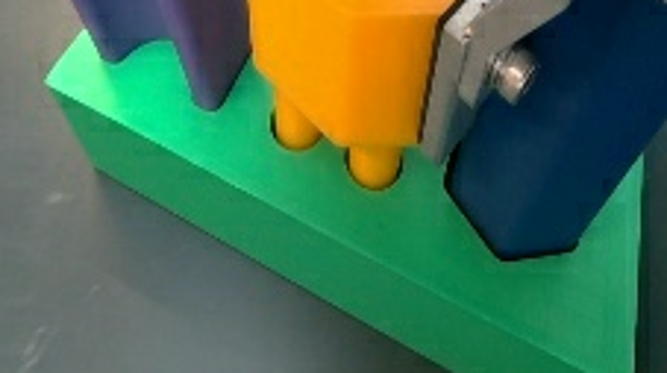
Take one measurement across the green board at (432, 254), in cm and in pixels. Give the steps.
True size ≈ 22.8 cm
Edges: (100, 169), (635, 307)
Size in pixels = √((635 - 100)² + (307 - 169)²) = 553 px
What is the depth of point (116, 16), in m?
0.18
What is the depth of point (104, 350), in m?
0.19
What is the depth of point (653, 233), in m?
0.20
